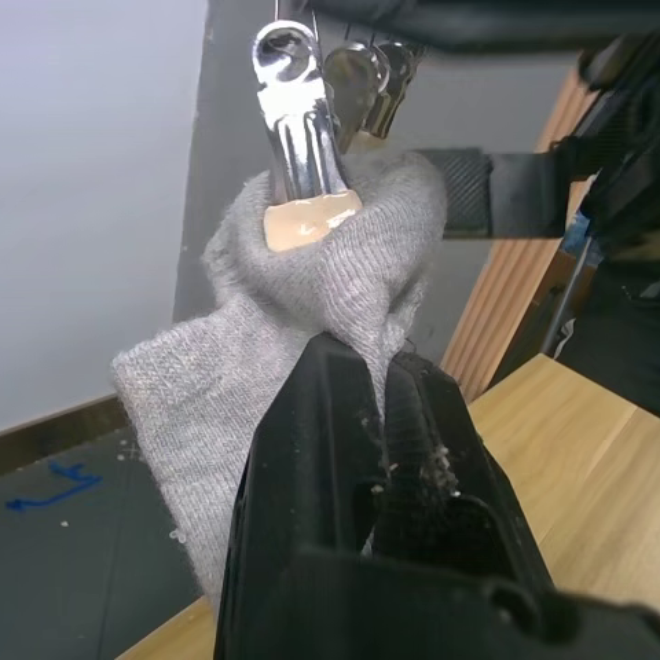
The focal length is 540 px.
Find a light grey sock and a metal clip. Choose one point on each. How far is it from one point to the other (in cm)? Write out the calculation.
Light grey sock: pixel (197, 385), depth: about 10.5 cm
Metal clip: pixel (286, 54), depth: about 11.1 cm
Gap in the image plane: about 7.1 cm
Depth gap = 11.1 - 10.5 = 0.6 cm
Distance = sqrt(gap in the image plane^2 + depth gap^2) = sqrt(7.1^2 + 0.6^2) = 7.1 cm
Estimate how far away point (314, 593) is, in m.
0.05
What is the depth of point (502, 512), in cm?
6.3
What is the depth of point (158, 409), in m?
0.10
